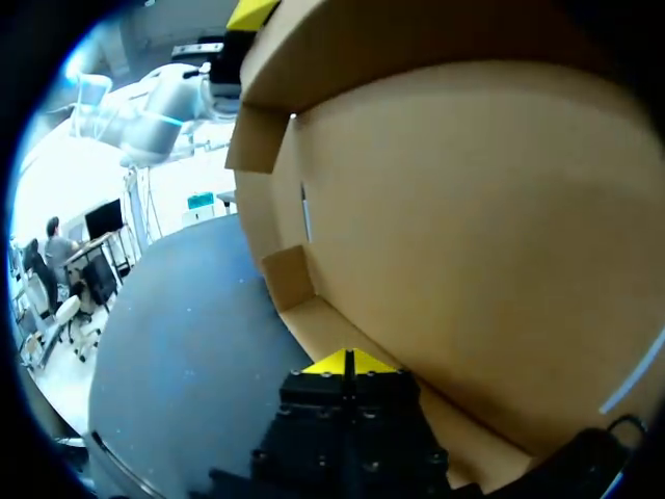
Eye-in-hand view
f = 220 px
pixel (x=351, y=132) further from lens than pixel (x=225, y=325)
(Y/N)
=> N
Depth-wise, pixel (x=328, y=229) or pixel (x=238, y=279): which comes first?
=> Pixel (x=328, y=229)
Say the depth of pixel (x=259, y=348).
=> Around 12.7 centimetres
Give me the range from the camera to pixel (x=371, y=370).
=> Around 9.0 centimetres
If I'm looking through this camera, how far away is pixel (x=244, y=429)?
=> Around 7.4 centimetres
